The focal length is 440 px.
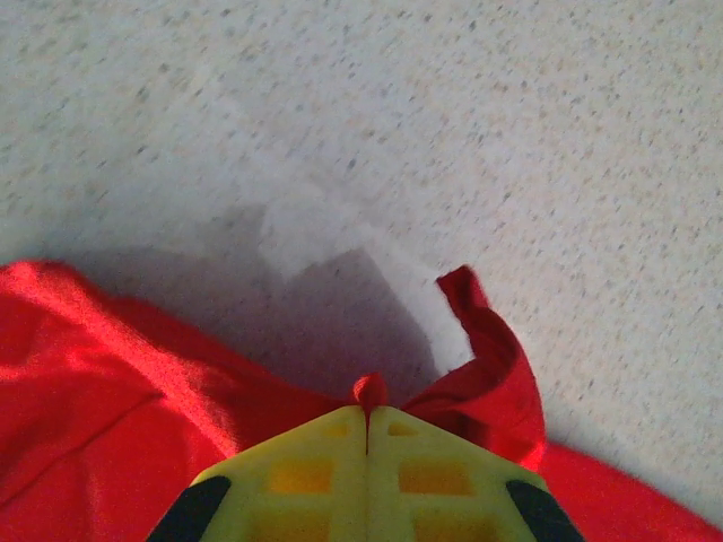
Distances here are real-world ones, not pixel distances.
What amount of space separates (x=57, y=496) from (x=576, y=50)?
1.207 feet

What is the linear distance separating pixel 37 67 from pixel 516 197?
0.812 feet

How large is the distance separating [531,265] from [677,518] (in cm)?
22.1

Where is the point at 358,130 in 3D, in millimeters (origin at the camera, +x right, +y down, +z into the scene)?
(-1, -73, 230)

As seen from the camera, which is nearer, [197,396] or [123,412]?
[197,396]

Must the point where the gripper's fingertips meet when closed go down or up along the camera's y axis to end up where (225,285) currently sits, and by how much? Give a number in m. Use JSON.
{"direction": "up", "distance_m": 0.027}

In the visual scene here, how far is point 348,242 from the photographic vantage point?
0.769ft

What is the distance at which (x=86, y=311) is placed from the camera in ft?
0.610

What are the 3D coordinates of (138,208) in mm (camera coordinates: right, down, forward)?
(-105, -29, 205)

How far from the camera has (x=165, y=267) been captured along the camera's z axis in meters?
0.211

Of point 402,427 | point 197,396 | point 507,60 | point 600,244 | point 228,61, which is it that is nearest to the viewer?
point 402,427

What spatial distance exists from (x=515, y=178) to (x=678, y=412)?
213 millimetres

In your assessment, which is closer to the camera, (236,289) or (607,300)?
(236,289)

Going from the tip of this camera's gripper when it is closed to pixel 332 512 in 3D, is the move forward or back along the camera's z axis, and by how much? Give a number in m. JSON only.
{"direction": "back", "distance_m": 0.037}

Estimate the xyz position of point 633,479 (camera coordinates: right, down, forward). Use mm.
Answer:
(188, 144, 300)

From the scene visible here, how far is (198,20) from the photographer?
205mm

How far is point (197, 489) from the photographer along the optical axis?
2.38 inches

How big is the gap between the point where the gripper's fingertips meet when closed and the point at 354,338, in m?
0.147

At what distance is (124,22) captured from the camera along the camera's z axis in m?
0.197

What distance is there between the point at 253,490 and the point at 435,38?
0.243 metres

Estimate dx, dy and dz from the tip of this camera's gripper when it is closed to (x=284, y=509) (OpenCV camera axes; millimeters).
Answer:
(-11, -3, -36)

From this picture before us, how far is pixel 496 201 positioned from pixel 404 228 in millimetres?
59

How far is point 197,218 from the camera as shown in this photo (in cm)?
21.3

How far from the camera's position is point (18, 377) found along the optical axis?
19.4 centimetres

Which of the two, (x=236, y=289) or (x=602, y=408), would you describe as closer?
(x=236, y=289)

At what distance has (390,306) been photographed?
24.4 centimetres

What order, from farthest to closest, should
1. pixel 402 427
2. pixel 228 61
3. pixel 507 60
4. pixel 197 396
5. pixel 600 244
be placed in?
pixel 600 244
pixel 507 60
pixel 228 61
pixel 197 396
pixel 402 427
